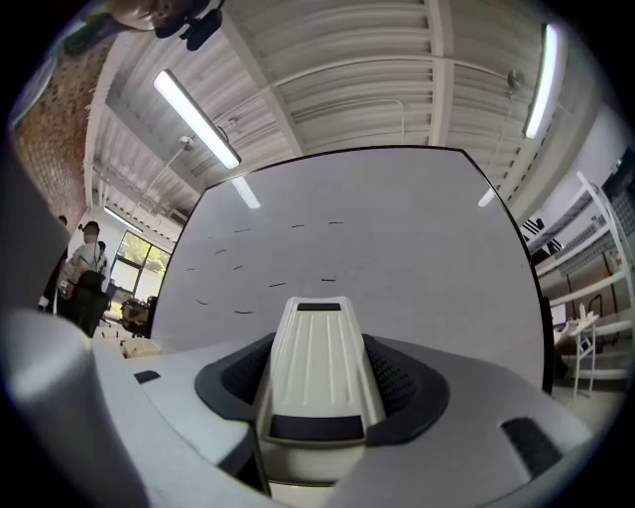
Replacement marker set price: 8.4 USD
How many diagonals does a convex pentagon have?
A convex pentagon has five diagonals.

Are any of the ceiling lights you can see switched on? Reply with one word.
Yes

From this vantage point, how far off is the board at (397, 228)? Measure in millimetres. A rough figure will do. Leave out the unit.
304

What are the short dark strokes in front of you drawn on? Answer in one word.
Whiteboard

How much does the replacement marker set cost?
8.4 USD

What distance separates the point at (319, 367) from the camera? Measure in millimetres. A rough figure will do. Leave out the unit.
70

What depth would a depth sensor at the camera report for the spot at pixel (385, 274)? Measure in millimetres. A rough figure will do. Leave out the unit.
266

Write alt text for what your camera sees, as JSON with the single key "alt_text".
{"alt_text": "Fisheye view of a large whiteboard with short dark marks, with a cream ribbed part in front of it, in a room with a white ribbed ceiling"}

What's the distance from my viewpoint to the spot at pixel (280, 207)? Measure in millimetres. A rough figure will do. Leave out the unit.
425

